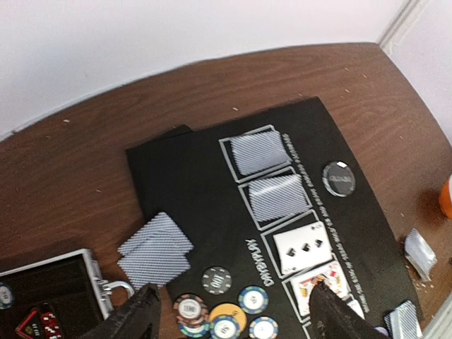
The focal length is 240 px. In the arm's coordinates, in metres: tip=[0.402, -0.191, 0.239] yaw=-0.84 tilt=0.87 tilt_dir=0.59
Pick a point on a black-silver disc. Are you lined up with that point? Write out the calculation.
Black-silver disc: at (217, 280)
Spot straight below the gripper: (211, 283)
Error right in the image ≈ 0.008 m
Error up in the image ≈ 0.004 m
Image right, in the arm's axes = (cos(yaw), sin(yaw)) = (cos(-0.84), sin(-0.84)) = (0.667, -0.745)
Image up, in the arm's axes = (-sin(yaw), cos(yaw)) = (0.745, 0.667)
Move = error right · image right + error up · image up = 0.008 · (0.667, -0.745) + 0.004 · (0.745, 0.667) = (0.008, -0.003) m
Target = tip + move = (0.402, -0.191) + (0.008, -0.003) = (0.410, -0.194) m
Distance to move = √(0.008² + (-0.003)²) = 0.009 m
Lined up (within 0.02 m)? 0.009 < 0.02, so yes
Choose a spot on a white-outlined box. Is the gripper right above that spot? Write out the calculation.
White-outlined box: at (286, 171)
Spot straight below the gripper: (211, 283)
Error right in the image ≈ 0.115 m
Error up in the image ≈ 0.170 m
Image right, in the arm's axes = (cos(yaw), sin(yaw)) = (cos(-0.84), sin(-0.84)) = (0.667, -0.745)
Image up, in the arm's axes = (-sin(yaw), cos(yaw)) = (0.745, 0.667)
Move = error right · image right + error up · image up = 0.115 · (0.667, -0.745) + 0.170 · (0.745, 0.667) = (0.203, 0.028) m
Target = tip + move = (0.402, -0.191) + (0.203, 0.028) = (0.605, -0.163) m
Distance to move = √(0.203² + 0.028²) = 0.205 m
Lined up (within 0.02 m)? 0.205 ≥ 0.02, so no
